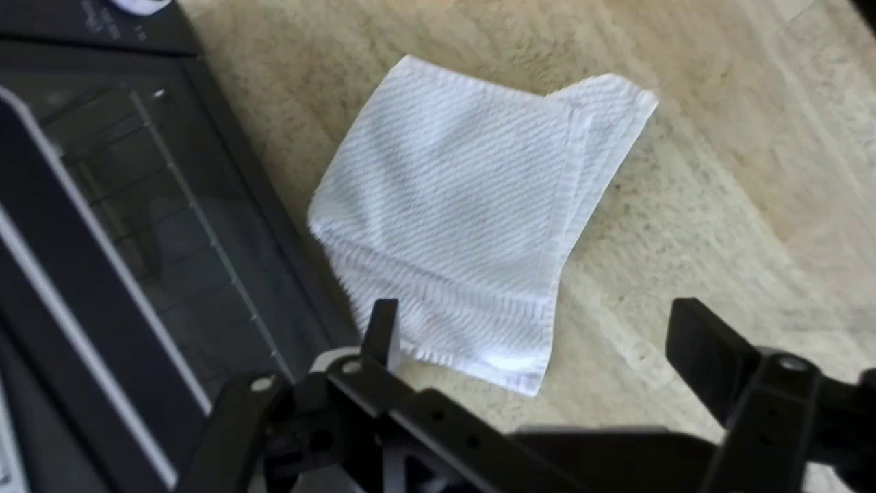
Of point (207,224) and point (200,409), point (207,224) is lower.
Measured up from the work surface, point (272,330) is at 3.4 inches.
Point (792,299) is 0.0 inches above the work surface.
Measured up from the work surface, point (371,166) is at 1.0 inches.
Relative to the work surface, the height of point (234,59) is 0.0 inches.
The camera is 13.5 inches above the work surface.
